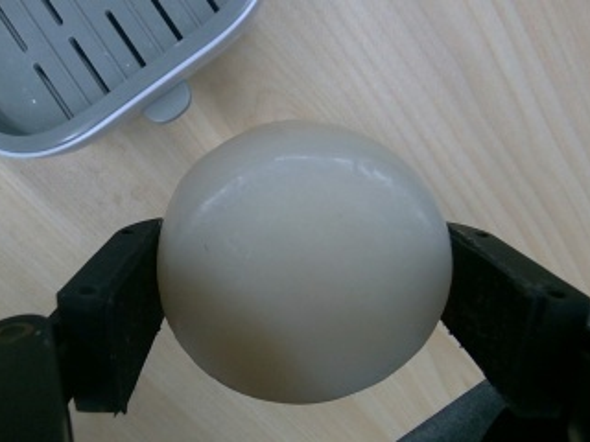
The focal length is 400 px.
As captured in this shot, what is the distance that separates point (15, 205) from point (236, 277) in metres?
0.165

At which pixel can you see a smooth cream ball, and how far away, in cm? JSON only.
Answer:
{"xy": [301, 256], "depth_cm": 7.4}

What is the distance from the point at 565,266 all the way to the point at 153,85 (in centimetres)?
25.3

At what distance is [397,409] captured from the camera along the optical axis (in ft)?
0.861

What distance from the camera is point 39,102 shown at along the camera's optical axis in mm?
144

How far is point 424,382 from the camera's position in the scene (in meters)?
0.260

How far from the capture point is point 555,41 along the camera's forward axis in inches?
8.35

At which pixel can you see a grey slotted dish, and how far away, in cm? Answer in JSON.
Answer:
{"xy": [56, 63], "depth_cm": 14.3}

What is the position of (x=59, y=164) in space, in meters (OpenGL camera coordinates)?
(-0.112, 0.027, -0.181)

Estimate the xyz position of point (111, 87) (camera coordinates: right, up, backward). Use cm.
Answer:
(-7.0, 5.1, -14.8)

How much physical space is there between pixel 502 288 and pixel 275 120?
0.465 ft

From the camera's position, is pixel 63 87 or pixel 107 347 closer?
pixel 107 347

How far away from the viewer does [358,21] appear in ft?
0.625

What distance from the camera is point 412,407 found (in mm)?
264

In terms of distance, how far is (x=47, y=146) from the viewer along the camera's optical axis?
127mm

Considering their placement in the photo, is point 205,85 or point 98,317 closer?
point 98,317

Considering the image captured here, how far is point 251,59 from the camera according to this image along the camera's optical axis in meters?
0.185

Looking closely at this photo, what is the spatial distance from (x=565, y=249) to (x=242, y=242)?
0.805ft

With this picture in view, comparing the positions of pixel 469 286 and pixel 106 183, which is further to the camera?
pixel 106 183
